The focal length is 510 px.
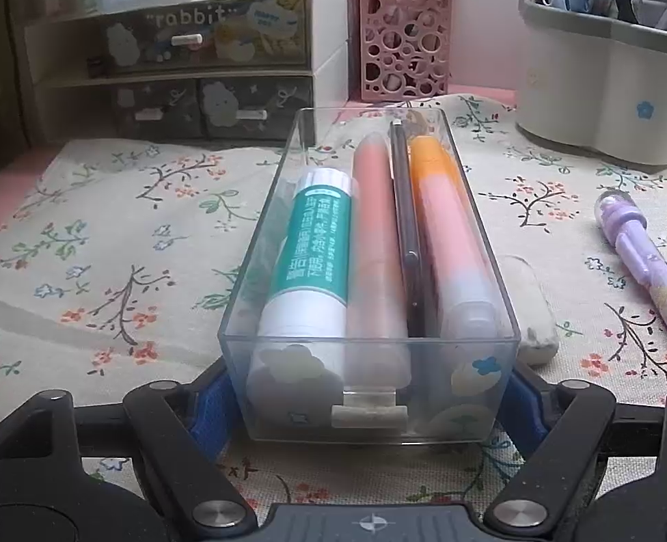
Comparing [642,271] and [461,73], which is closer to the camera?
[642,271]

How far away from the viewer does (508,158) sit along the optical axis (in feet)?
0.960

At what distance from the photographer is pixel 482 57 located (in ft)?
1.295

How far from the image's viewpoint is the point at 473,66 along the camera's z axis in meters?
0.402

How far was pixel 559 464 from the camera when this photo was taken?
69 millimetres

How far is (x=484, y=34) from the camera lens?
381 millimetres

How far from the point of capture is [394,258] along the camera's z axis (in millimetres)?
149

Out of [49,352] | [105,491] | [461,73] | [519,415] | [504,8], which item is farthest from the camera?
[461,73]

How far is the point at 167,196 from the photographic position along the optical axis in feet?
0.845

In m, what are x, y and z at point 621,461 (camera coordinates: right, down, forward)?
(0.080, 0.055, 0.120)

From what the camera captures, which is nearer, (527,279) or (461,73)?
(527,279)

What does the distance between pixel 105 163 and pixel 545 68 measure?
0.917 ft

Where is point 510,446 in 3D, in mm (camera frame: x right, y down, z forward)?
(51, 52, 137)

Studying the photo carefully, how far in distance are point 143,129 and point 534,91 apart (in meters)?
0.258

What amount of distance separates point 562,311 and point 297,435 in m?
0.114

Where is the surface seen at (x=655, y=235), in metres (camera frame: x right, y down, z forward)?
(0.160, -0.016, 0.218)

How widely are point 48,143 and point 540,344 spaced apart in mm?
367

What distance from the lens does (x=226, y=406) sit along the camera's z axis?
119 mm

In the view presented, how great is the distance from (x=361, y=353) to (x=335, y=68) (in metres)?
0.259

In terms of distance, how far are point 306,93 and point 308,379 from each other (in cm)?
21.2

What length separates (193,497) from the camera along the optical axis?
0.065 metres

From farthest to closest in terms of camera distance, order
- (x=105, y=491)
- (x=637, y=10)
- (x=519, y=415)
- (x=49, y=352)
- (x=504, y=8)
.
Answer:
(x=504, y=8), (x=637, y=10), (x=49, y=352), (x=519, y=415), (x=105, y=491)

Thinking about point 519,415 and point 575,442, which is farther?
point 519,415
